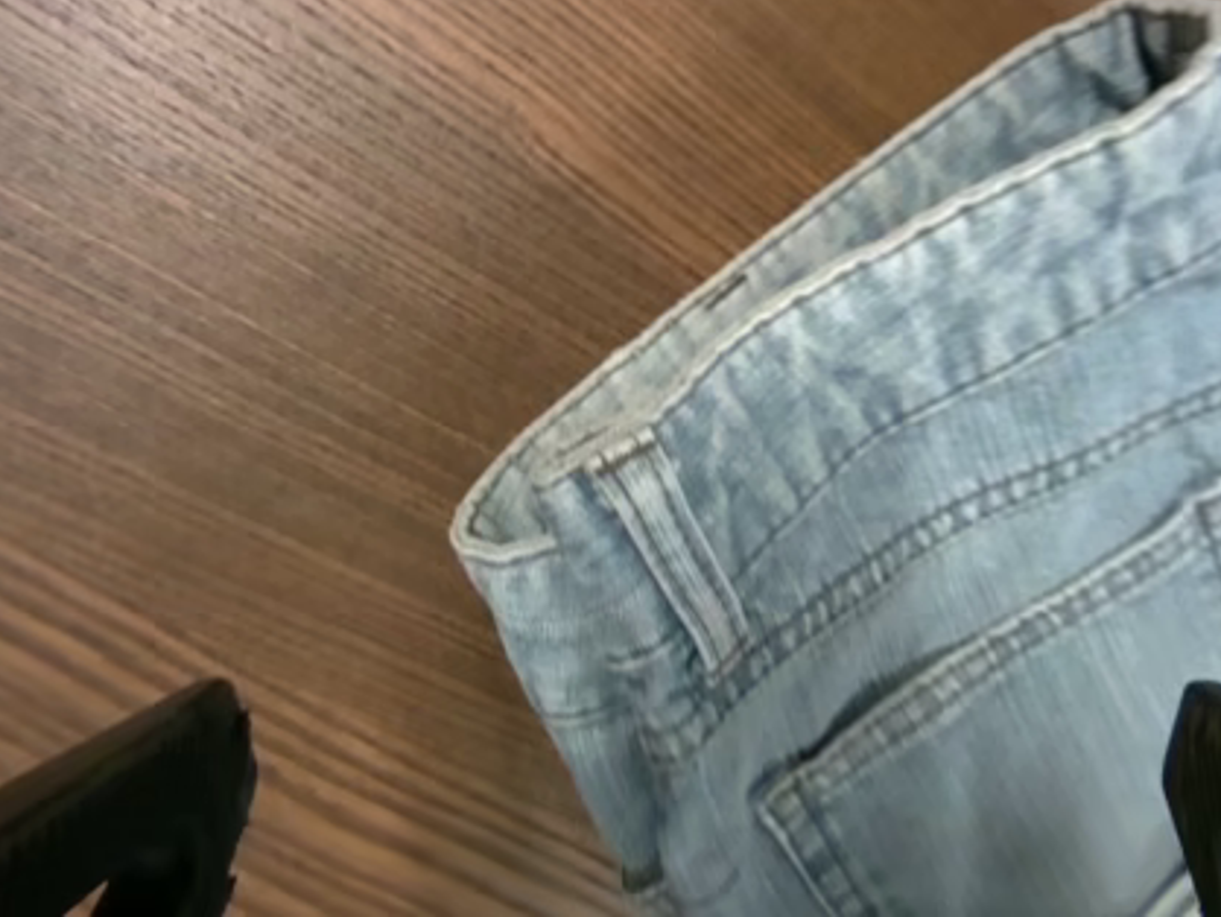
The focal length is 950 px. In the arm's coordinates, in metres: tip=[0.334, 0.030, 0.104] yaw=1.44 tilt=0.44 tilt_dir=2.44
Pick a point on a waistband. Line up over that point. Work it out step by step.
Waistband: pixel (1120, 118)
Going straight down, the gripper lands at: (580, 494)
Error right in the picture ≈ 0.117 m
Error up in the picture ≈ 0.085 m
Picture right, in the arm's axes = (cos(yaw), sin(yaw)) = (cos(1.44), sin(1.44)) = (0.130, 0.991)
Picture up, in the arm's axes = (-sin(yaw), cos(yaw)) = (-0.991, 0.130)
Move = error right × picture right + error up × picture up = 0.117 × (0.130, 0.991) + 0.085 × (-0.991, 0.130) = (-0.069, 0.127) m
New position = tip + move = (0.334, 0.030) + (-0.069, 0.127) = (0.265, 0.157) m
Length of the move = √((-0.069)² + 0.127²) = 0.145 m
Lined up before the move (within 0.02 m)? 0.145 ≥ 0.02, so no
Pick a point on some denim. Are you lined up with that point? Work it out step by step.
Denim: pixel (997, 477)
Going straight down, the gripper lands at: (580, 494)
Error right in the picture ≈ 0.093 m
Error up in the picture ≈ 0.003 m
Picture right, in the arm's axes = (cos(yaw), sin(yaw)) = (cos(1.44), sin(1.44)) = (0.130, 0.991)
Picture up, in the arm's axes = (-sin(yaw), cos(yaw)) = (-0.991, 0.130)
Move = error right × picture right + error up × picture up = 0.093 × (0.130, 0.991) + 0.003 × (-0.991, 0.130) = (0.009, 0.093) m
New position = tip + move = (0.334, 0.030) + (0.009, 0.093) = (0.343, 0.123) m
Length of the move = √(0.009² + 0.093²) = 0.093 m
Lined up (within 0.02 m)? 0.093 ≥ 0.02, so no
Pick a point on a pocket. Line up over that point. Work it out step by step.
Pocket: pixel (971, 804)
Going straight down, the gripper lands at: (580, 494)
Error right in the picture ≈ 0.092 m
Error up in the picture ≈ -0.076 m
Picture right, in the arm's axes = (cos(yaw), sin(yaw)) = (cos(1.44), sin(1.44)) = (0.130, 0.991)
Picture up, in the arm's axes = (-sin(yaw), cos(yaw)) = (-0.991, 0.130)
Move = error right × picture right + error up × picture up = 0.092 × (0.130, 0.991) + (-0.076) × (-0.991, 0.130) = (0.087, 0.081) m
New position = tip + move = (0.334, 0.030) + (0.087, 0.081) = (0.421, 0.111) m
Length of the move = √(0.087² + 0.081²) = 0.119 m
Lined up before the move (within 0.02 m)? 0.119 ≥ 0.02, so no
